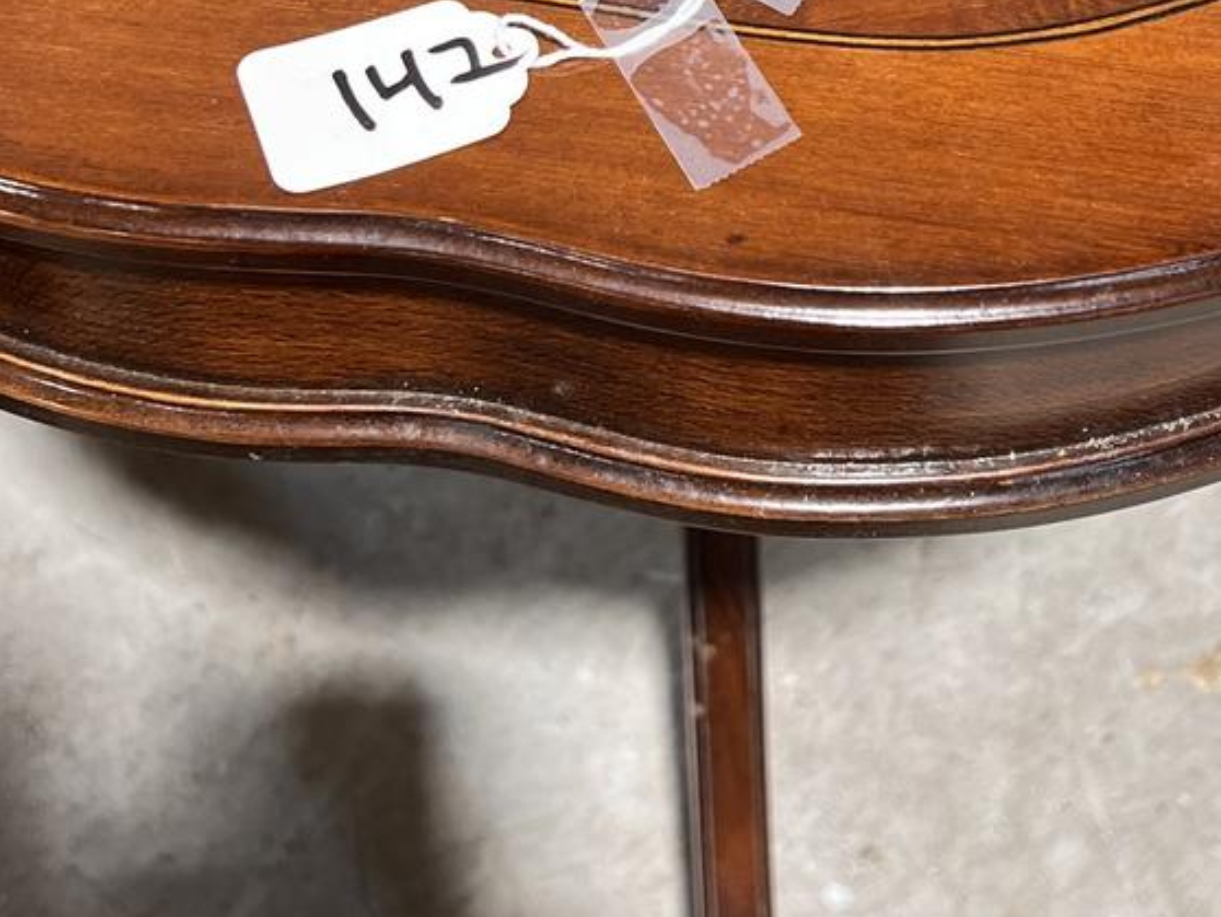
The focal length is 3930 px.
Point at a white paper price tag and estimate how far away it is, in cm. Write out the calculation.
Location: (381, 93)
Edge pixels: (259, 128), (530, 51)
Apparent size = √((530 − 259)² + (128 − 51)²) = 282 px
Actual size ≈ 4.9 cm
Depth = focal length × actual size ÷ apparent size = 3930 × 4.9 ÷ 282 = 68.3 cm
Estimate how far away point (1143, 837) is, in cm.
103.4
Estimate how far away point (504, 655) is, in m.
1.08
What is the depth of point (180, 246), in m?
0.67
